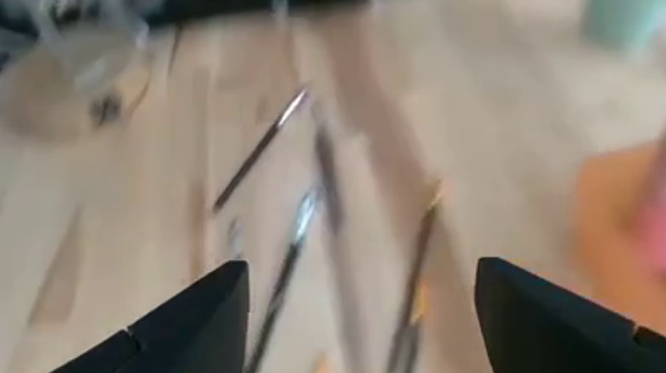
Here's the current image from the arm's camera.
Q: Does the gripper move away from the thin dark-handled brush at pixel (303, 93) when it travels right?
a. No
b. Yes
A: b. Yes
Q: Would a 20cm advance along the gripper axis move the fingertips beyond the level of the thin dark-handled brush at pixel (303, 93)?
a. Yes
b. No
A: b. No
